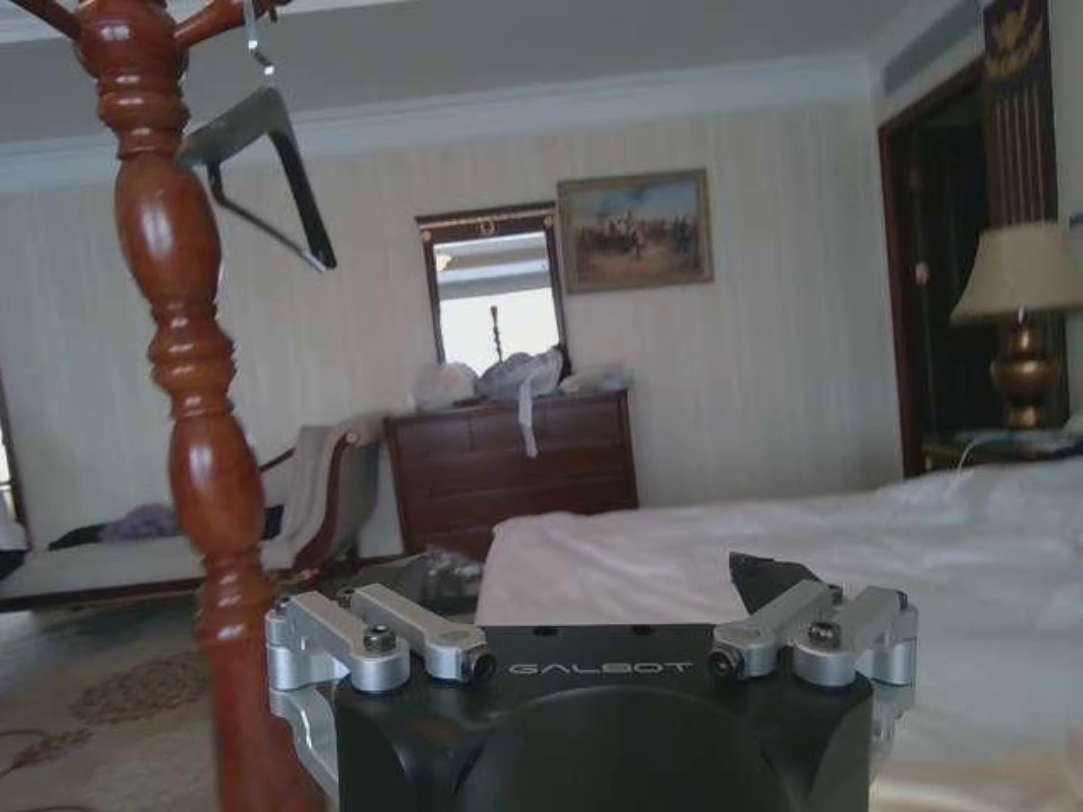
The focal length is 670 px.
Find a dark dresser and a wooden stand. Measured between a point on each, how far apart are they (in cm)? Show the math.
Dark dresser: at (464, 472), depth ≈ 320.8 cm
Wooden stand: at (129, 43), depth ≈ 55.9 cm
Offset in the image plane ≈ 59.3 cm
Depth offset = 320.8 - 55.9 = 264.9 cm
Straight-line distance = √(offset in the image plane² + depth offset²) = √(59.3² + 264.9²) = 271.5 cm
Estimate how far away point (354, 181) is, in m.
3.580
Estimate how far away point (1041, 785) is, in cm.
53.5
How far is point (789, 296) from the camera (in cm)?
367.8
